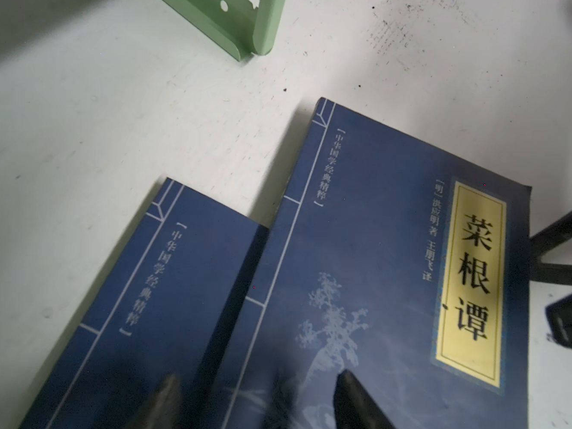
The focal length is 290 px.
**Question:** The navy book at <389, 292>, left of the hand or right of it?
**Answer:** I'm going with right.

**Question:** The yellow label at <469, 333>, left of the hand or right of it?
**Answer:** I'm going with right.

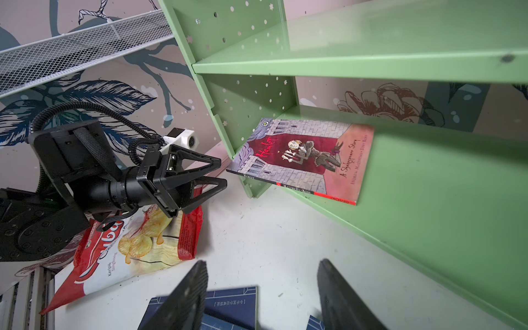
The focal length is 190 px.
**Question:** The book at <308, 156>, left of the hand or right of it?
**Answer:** I'm going with right.

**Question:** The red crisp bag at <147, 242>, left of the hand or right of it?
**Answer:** I'm going with left.

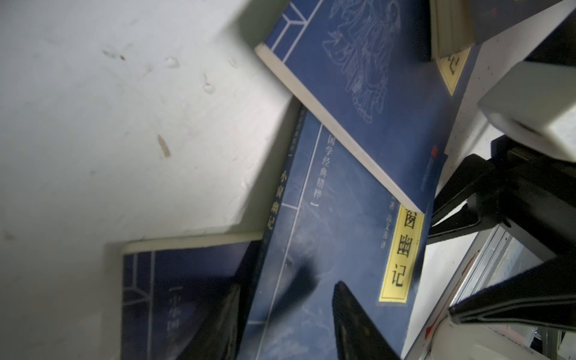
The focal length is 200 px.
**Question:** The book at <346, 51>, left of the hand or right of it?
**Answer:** I'm going with right.

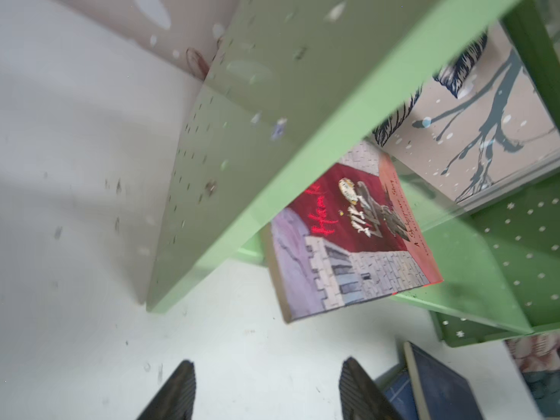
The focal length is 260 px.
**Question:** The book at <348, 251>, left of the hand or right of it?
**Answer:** I'm going with right.

